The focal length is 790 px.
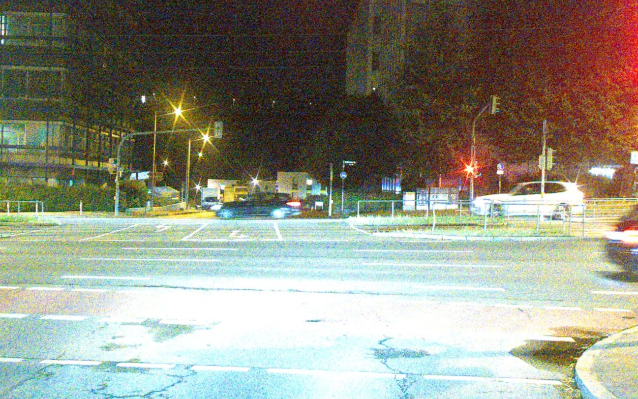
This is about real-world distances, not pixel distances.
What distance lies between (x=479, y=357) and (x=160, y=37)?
22449 mm

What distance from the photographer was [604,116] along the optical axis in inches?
2005

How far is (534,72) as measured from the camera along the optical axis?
5286 cm

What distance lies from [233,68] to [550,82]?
30.9m

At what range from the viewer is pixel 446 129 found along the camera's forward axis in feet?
179

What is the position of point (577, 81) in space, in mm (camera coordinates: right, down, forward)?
(16765, -7287, 51195)

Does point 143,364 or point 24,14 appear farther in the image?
point 24,14

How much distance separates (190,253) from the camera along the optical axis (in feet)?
62.5

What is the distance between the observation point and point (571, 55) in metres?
52.5

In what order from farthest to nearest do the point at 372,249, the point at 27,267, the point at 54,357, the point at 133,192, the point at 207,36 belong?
the point at 133,192 → the point at 207,36 → the point at 372,249 → the point at 27,267 → the point at 54,357

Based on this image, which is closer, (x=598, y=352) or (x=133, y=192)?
(x=598, y=352)

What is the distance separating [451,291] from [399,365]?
5641mm

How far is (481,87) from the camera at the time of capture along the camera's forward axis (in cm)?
5499

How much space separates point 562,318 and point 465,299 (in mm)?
1858

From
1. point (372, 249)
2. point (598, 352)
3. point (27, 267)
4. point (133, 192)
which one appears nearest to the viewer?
point (598, 352)

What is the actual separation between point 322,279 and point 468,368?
22.7 feet

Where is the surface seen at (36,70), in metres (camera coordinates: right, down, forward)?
(-20.92, -9.08, 58.72)

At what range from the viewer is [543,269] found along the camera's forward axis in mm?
16388

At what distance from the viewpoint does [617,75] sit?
49.5m

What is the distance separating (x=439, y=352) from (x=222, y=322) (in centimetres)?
272

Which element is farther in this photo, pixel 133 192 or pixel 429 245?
pixel 133 192

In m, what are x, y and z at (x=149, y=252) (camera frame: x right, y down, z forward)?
(-4.14, 1.22, 19.46)

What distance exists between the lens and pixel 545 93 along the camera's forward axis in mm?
51856
